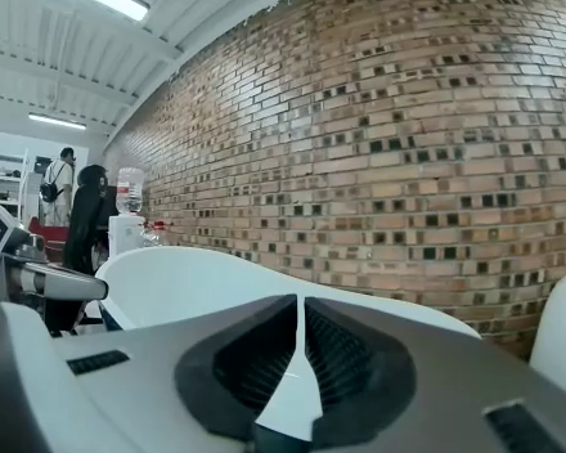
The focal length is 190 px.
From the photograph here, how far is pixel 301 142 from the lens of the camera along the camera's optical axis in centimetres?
87.8

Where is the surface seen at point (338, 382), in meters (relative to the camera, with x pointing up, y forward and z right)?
(-0.069, 0.072, 0.023)

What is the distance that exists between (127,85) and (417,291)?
4.945 metres

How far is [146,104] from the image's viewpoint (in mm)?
2287

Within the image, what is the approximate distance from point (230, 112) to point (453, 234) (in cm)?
140.0

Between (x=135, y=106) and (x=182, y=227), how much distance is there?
10.207ft

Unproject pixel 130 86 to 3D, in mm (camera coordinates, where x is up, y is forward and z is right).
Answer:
(2586, 2620, -3004)

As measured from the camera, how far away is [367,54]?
66.6 centimetres

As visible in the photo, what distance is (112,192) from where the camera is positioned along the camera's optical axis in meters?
2.009

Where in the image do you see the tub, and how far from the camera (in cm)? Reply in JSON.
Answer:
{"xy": [205, 260], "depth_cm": 107.2}

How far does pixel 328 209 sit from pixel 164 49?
3.057m

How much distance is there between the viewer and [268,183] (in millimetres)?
994

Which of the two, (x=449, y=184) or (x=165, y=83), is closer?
(x=449, y=184)

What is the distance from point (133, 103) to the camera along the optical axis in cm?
291.1

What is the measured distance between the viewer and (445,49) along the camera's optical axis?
47.3cm

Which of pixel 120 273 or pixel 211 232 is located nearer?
pixel 120 273

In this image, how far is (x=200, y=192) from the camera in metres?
1.340
